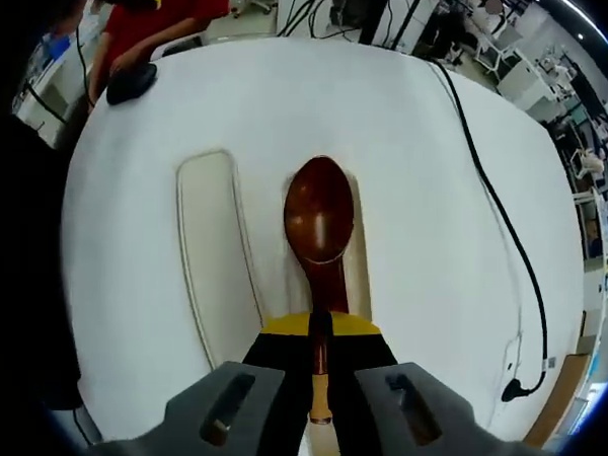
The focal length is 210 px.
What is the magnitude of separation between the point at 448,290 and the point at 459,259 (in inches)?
1.25

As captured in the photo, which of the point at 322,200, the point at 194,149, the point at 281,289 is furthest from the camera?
the point at 194,149

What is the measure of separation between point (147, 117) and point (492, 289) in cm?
43.1

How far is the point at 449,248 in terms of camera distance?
162 millimetres

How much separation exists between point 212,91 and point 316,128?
0.127 meters

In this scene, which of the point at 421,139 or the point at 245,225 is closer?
the point at 245,225

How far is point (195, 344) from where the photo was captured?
0.431 feet

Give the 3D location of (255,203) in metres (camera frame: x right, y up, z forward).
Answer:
(-0.037, 0.019, 0.160)

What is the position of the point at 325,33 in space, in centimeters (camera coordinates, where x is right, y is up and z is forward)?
(15.9, 164.5, 125.6)

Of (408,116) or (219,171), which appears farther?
(408,116)

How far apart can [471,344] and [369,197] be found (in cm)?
18.4

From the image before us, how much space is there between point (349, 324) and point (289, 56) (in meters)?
0.289

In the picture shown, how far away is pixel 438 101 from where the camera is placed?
0.211 metres

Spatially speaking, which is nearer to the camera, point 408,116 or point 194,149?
point 194,149

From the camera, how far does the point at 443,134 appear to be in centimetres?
19.5

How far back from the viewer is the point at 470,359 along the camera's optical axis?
5.36 inches

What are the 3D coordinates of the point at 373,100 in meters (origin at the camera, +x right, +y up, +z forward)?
(0.075, 0.139, 0.196)

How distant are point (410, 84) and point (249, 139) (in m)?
0.224

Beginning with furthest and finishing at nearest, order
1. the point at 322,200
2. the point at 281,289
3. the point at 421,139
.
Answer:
1. the point at 421,139
2. the point at 281,289
3. the point at 322,200

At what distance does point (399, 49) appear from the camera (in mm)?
1200

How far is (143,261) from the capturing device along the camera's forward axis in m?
0.142

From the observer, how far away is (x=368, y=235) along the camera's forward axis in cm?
16.0

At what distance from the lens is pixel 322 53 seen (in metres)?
0.213
